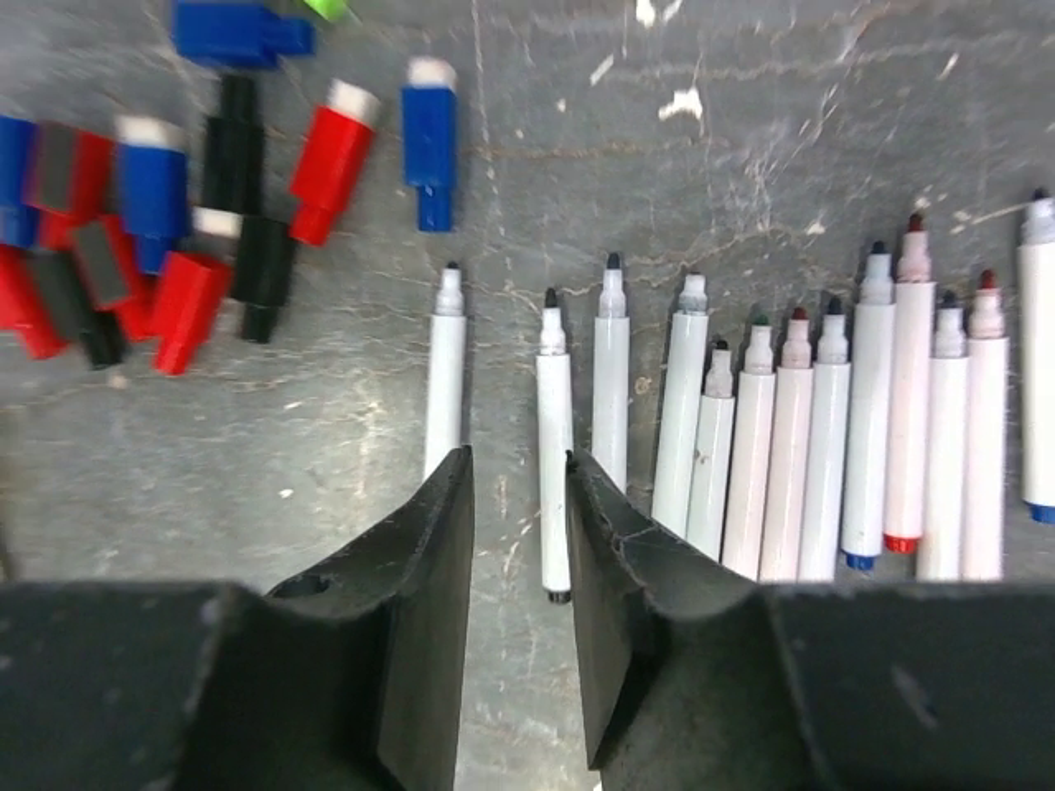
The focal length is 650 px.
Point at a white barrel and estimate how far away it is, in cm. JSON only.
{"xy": [554, 366], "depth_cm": 17.2}
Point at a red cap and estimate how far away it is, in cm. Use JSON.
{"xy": [195, 280], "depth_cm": 16.9}
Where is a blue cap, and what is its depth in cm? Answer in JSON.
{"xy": [854, 561], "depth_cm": 17.2}
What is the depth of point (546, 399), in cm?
17.4
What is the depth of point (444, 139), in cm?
15.8
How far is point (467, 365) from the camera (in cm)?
18.0
